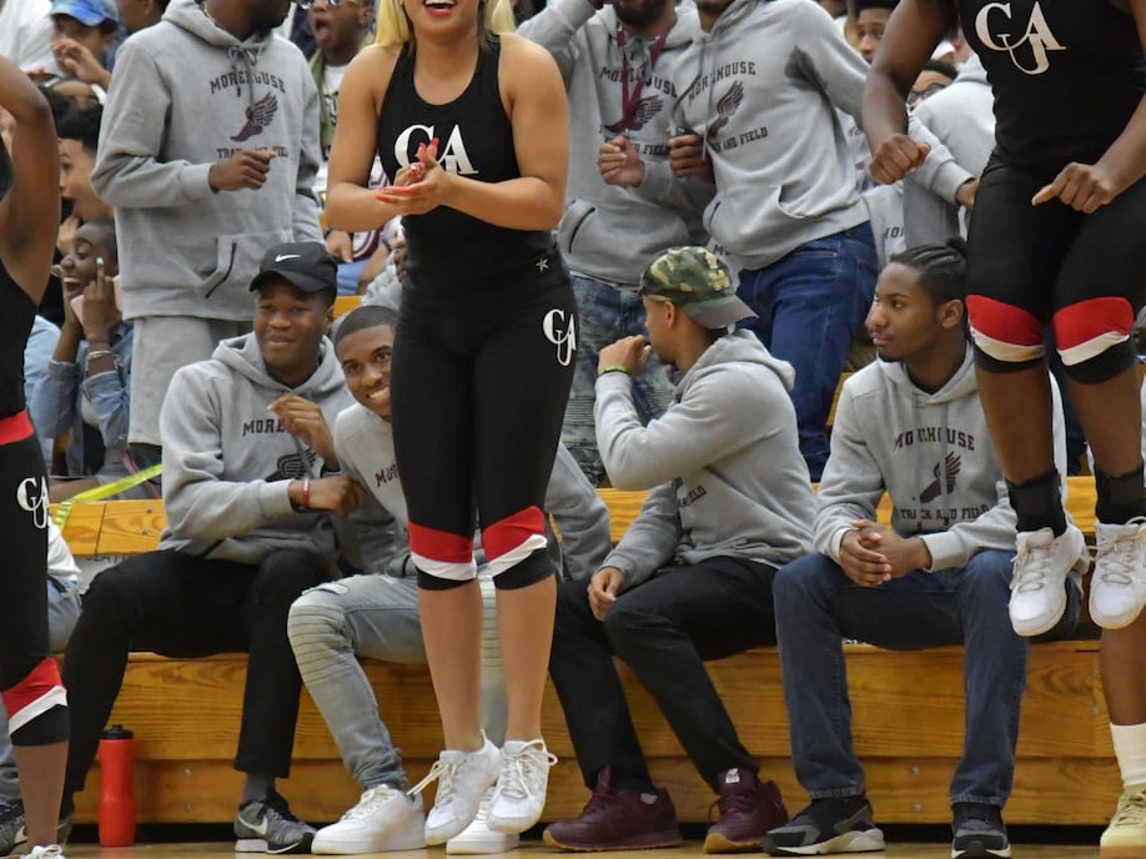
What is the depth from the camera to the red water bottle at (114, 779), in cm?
1254.7
